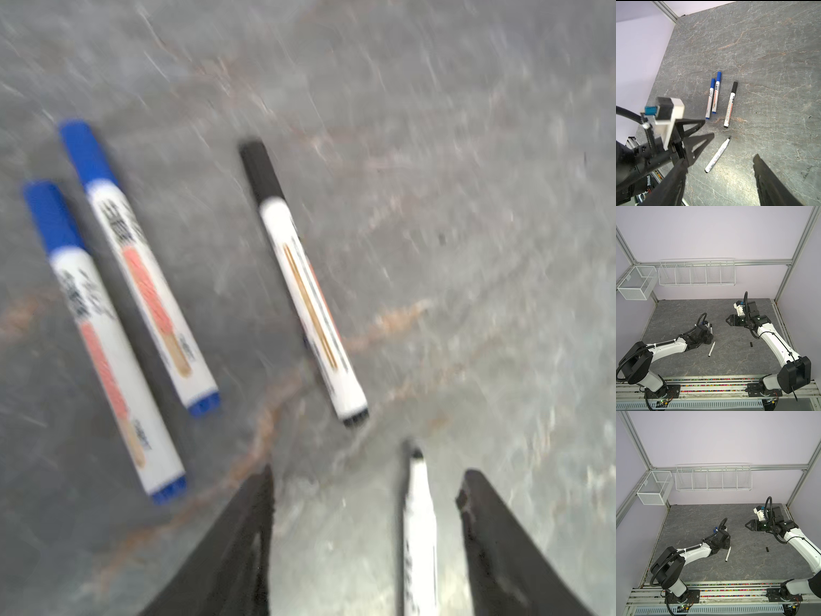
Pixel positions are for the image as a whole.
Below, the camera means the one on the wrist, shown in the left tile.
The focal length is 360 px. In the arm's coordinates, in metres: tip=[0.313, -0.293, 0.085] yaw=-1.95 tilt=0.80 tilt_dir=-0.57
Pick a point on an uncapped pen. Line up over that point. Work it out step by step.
Uncapped pen: at (418, 530)
Spot straight below the gripper: (324, 465)
Offset right in the picture ≈ 0.038 m
Offset up in the picture ≈ -0.023 m
Picture right, in the arm's axes = (cos(yaw), sin(yaw)) = (cos(-1.95), sin(-1.95)) = (-0.370, -0.929)
Picture up, in the arm's axes = (-sin(yaw), cos(yaw)) = (0.929, -0.370)
Move = offset right × picture right + offset up × picture up = 0.038 × (-0.370, -0.929) + (-0.023) × (0.929, -0.370) = (-0.035, -0.027) m
New position = tip + move = (0.313, -0.293) + (-0.035, -0.027) = (0.278, -0.320) m
Length of the move = √((-0.035)² + (-0.027)²) = 0.044 m
Lined up before the move (within 0.02 m)? 0.044 ≥ 0.02, so no
